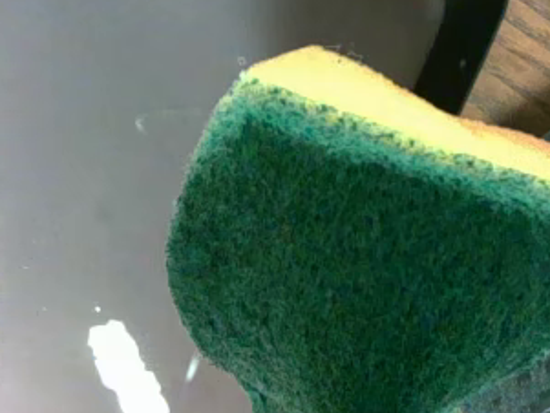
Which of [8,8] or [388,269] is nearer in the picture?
[388,269]

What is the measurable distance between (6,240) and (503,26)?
0.642 ft

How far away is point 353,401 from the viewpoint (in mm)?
79

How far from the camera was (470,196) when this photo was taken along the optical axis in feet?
0.223

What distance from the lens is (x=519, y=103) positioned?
8.73 inches

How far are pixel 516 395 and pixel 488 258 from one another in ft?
0.647

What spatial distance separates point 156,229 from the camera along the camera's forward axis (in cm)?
22.2

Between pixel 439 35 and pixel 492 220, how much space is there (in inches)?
6.36

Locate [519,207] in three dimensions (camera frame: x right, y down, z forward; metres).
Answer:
(0.029, 0.000, 0.068)

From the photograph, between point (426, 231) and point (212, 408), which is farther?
point (212, 408)

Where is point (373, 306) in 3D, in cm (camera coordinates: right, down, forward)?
(1.3, 1.3, 7.4)

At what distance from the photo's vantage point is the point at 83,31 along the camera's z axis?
213 millimetres

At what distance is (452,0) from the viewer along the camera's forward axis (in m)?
0.209

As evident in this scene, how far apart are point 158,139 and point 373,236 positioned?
0.158 meters

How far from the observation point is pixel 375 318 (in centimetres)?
7.5

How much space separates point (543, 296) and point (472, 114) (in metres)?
0.164

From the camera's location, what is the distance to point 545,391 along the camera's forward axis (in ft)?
0.775

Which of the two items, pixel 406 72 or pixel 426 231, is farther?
pixel 406 72

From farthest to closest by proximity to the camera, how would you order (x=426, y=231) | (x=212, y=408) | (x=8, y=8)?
(x=212, y=408) → (x=8, y=8) → (x=426, y=231)

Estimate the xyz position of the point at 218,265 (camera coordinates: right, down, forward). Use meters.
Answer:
(-0.007, 0.008, 0.080)

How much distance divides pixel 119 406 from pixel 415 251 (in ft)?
0.629

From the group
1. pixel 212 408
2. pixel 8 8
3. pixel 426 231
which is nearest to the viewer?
pixel 426 231

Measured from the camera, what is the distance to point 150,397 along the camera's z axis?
23.2 centimetres
